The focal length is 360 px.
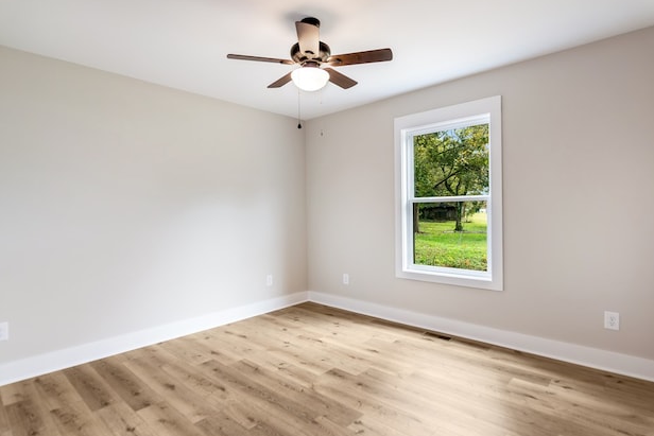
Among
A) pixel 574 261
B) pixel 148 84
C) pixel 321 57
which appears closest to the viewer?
pixel 321 57

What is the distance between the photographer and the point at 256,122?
4.26 m

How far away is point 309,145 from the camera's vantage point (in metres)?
4.82

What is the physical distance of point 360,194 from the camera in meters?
4.25

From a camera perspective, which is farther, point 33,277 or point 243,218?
point 243,218

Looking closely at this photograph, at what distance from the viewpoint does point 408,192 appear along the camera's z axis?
391cm

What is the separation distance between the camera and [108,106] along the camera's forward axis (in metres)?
3.08

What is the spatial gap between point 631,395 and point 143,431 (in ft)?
9.88

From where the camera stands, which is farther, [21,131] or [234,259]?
[234,259]

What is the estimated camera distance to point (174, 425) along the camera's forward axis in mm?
2038

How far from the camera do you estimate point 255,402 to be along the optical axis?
7.51 feet

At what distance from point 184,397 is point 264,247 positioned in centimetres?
218

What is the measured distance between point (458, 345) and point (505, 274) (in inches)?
29.9

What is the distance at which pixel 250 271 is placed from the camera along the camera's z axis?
4186 millimetres

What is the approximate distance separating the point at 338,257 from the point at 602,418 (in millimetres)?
2912

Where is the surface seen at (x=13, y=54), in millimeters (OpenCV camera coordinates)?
(-2324, -1210, 2620)

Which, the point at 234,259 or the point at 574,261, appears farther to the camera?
the point at 234,259

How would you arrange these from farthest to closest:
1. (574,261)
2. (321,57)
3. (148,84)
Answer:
1. (148,84)
2. (574,261)
3. (321,57)

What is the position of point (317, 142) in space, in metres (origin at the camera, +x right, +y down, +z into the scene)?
(-0.12, -0.99, 4.71)

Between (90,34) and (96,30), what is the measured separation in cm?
9

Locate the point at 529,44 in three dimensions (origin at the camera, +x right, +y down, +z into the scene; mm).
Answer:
(1514, -1305, 2713)

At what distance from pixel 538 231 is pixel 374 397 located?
1.91 metres

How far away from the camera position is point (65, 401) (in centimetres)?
231
